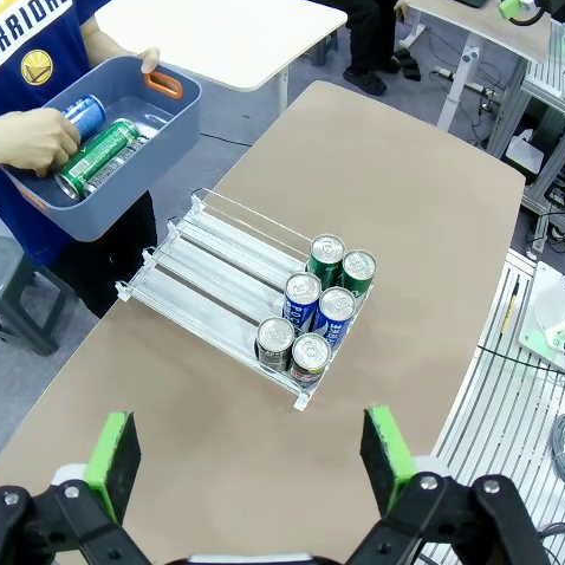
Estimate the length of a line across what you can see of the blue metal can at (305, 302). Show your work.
Physical size ~ 4.6 cm
Opposite edges: (285, 297), (317, 305)
Size in the image = sqrt((317 - 285)**2 + (305 - 297)**2) = 33 px
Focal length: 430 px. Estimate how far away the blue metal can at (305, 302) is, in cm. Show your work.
Distance from the camera = focal length * physical size / size in the image = 430 * 4.6 / 33 = 59.9 cm
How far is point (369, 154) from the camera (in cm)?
89.2
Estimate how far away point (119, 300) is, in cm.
74.0
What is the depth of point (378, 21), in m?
1.973
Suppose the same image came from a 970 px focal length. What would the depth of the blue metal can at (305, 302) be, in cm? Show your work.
Distance from the camera = focal length * physical size / size in the image = 970 * 4.6 / 33 = 135.2 cm
